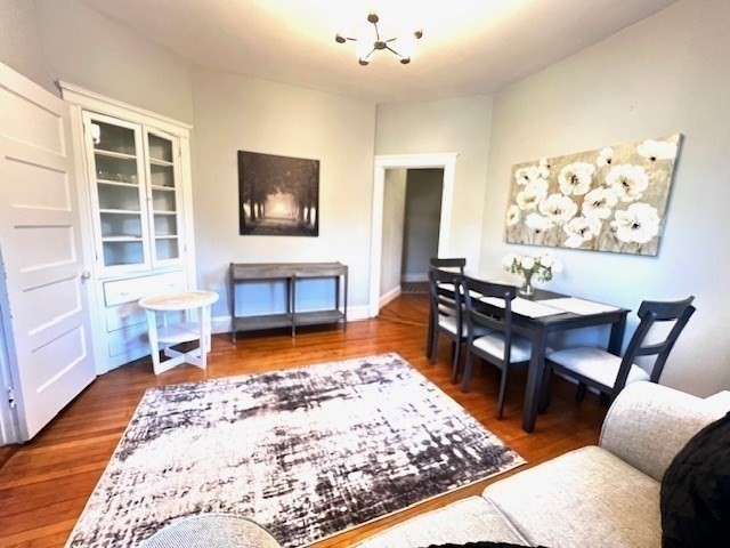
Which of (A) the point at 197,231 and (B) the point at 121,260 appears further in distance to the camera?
(A) the point at 197,231

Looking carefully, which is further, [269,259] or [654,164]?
[269,259]

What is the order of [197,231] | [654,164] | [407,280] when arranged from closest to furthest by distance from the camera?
[654,164] < [197,231] < [407,280]

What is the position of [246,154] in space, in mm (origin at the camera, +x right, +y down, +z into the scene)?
(-1299, -1312, 3465)

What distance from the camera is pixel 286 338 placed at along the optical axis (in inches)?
140

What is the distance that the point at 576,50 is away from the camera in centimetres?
261

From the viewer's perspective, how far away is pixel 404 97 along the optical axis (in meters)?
3.79

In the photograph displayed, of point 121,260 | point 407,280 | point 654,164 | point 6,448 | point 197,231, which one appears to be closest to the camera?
point 6,448

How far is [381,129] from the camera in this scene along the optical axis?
4.05 meters

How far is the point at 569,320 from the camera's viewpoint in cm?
201

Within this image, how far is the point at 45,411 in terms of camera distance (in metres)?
1.94

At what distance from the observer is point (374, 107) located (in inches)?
156

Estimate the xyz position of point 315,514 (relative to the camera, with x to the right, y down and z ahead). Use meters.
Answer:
(-0.22, 1.08, 1.42)

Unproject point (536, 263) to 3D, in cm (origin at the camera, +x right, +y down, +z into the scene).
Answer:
(139, -9, 254)

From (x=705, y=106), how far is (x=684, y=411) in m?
1.92

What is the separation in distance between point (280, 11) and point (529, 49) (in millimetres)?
2028

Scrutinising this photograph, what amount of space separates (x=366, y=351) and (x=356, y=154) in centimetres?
241

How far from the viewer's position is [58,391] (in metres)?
2.08

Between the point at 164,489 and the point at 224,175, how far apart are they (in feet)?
9.50

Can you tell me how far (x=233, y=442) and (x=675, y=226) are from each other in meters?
3.08

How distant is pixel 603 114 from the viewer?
96.2 inches

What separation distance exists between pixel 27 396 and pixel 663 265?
13.2 ft

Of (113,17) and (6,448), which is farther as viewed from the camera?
(113,17)
